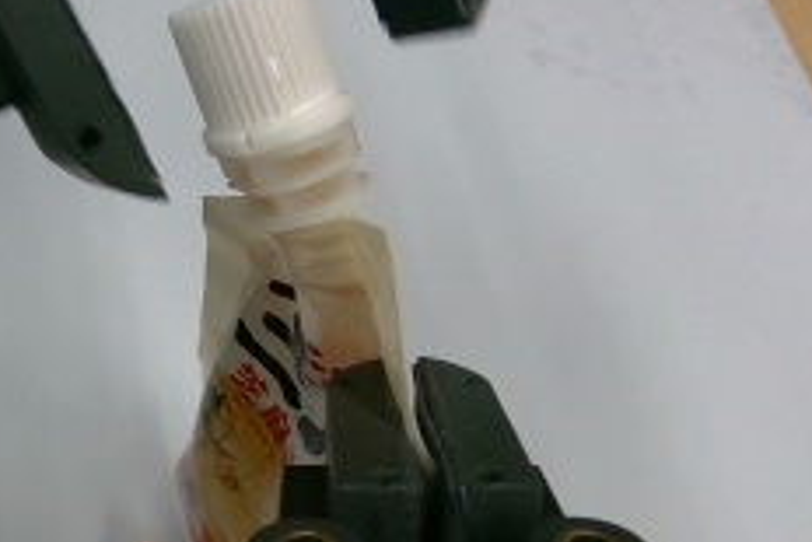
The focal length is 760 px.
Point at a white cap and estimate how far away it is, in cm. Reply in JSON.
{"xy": [271, 99], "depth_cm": 9.0}
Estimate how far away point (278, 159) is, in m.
0.093
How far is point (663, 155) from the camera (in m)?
0.392
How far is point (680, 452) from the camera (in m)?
0.323
